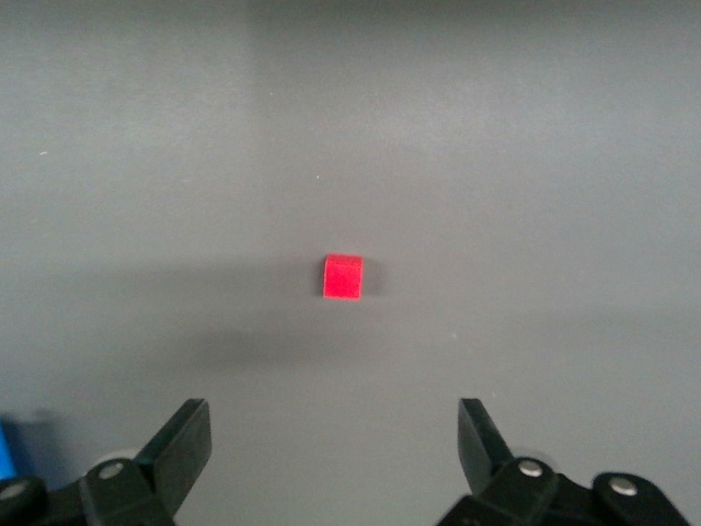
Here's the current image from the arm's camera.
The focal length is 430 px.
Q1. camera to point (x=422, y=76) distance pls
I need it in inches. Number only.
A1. 15.7

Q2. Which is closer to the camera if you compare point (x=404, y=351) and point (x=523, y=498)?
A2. point (x=523, y=498)

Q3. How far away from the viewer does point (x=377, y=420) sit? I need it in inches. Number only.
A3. 19.2

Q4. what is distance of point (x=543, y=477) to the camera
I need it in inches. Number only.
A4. 3.9

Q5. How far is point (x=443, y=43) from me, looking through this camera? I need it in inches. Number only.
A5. 15.5

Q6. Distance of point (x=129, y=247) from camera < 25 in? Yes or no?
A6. yes

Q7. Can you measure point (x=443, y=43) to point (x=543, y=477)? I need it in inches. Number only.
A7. 15.4

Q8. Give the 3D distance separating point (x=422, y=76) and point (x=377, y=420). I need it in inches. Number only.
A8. 14.6

